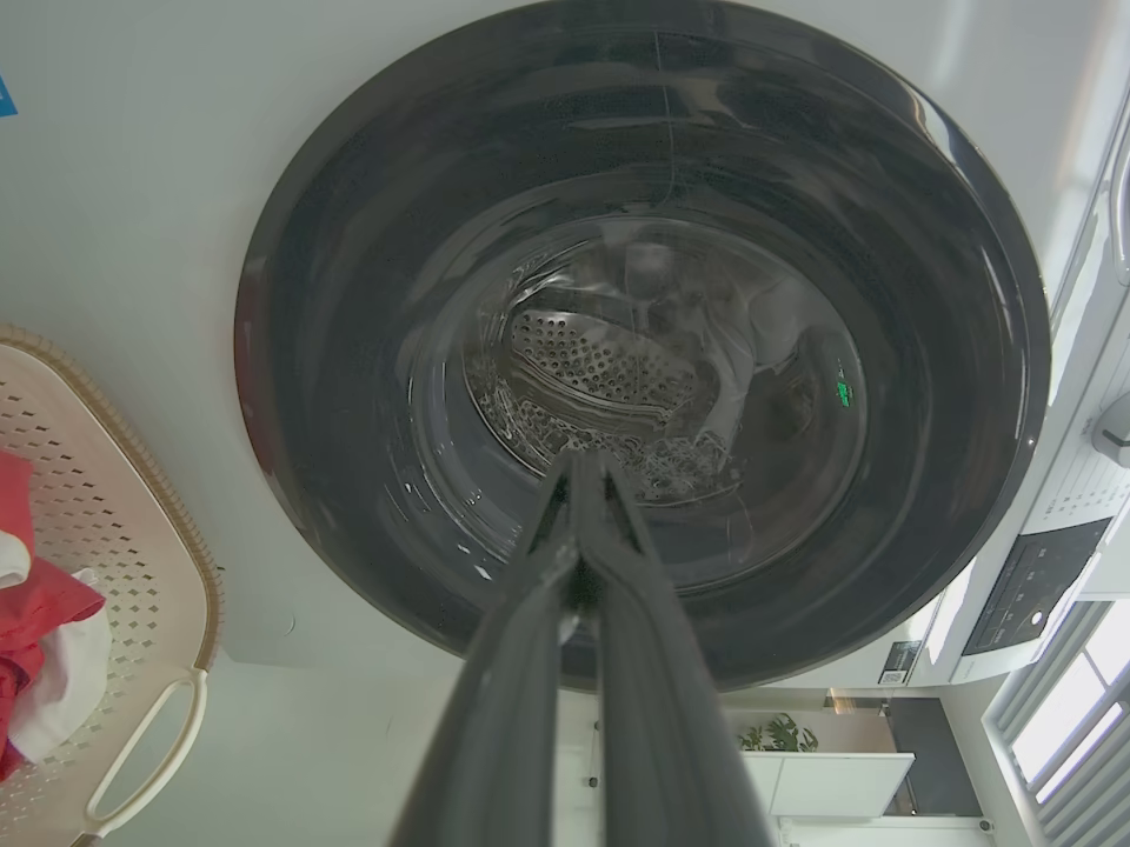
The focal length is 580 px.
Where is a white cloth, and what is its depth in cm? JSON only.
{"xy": [59, 701], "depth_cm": 39.3}
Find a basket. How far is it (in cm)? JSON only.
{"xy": [22, 398], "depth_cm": 33.3}
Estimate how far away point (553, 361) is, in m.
0.403
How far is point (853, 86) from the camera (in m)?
0.242
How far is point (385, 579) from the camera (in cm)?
45.1
